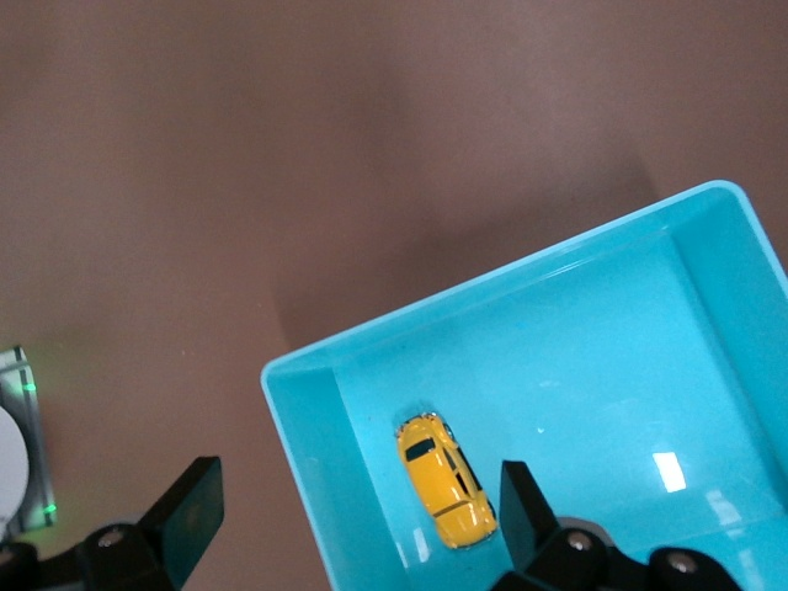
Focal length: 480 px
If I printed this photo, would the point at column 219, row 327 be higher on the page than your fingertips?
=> Yes
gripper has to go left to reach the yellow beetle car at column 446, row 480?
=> No
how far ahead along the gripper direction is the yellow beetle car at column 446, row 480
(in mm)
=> 184
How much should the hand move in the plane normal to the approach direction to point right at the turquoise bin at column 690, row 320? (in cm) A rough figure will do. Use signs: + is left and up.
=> -23, 2
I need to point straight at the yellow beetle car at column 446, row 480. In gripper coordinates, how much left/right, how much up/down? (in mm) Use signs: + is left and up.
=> -50, -101
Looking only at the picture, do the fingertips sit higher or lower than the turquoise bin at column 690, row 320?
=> Lower
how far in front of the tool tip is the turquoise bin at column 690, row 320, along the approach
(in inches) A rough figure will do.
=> 7
